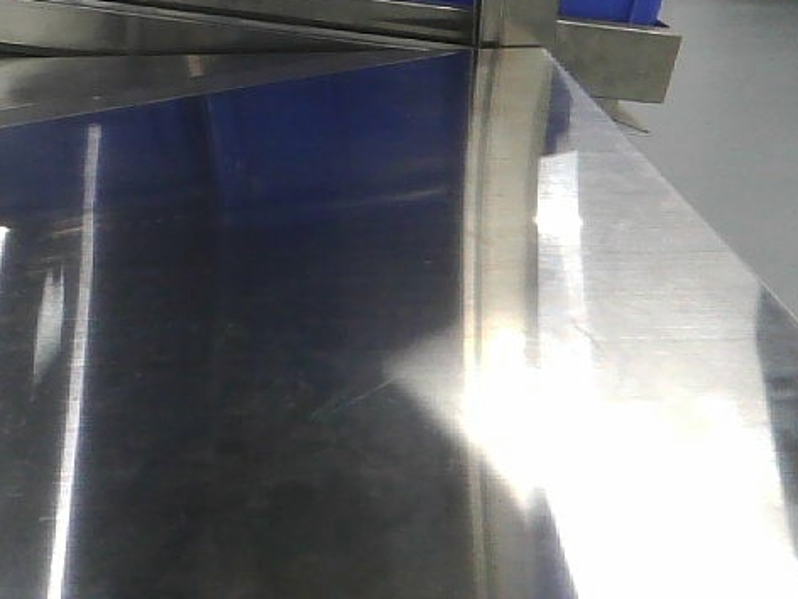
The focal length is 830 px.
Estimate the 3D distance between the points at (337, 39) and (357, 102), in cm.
8.4
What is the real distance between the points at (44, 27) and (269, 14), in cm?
19.2
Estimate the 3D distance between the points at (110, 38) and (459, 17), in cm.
30.6
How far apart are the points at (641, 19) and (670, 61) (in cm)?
4.8
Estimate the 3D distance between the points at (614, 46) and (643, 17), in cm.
5.3
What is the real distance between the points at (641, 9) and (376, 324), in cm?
57.2
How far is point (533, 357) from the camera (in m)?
0.31
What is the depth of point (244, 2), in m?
0.74
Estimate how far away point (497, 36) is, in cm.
70.8
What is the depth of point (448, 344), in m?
0.32
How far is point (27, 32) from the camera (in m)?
0.71
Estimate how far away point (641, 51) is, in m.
0.77
